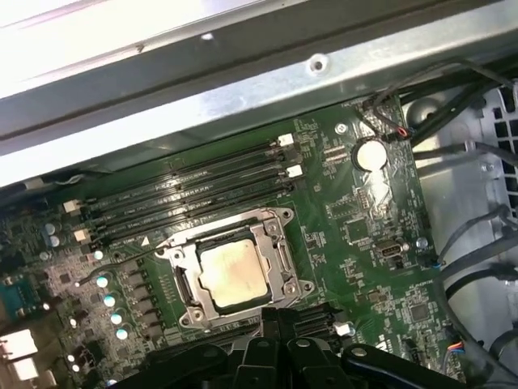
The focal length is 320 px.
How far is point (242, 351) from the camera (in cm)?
11.0
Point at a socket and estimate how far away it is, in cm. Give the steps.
Pixel: (235, 276)
Endpoints: (178, 285), (289, 252)
Apparent size = sqrt((289 - 178)**2 + (285 - 252)**2) = 116 px
Real size ~ 8.3 cm
Distance from the camera = focal length * real size / apparent size = 320 * 8.3 / 116 = 22.9 cm
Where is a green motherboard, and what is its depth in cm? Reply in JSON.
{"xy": [364, 219], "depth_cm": 23.1}
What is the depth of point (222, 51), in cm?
7.1
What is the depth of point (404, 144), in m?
0.225
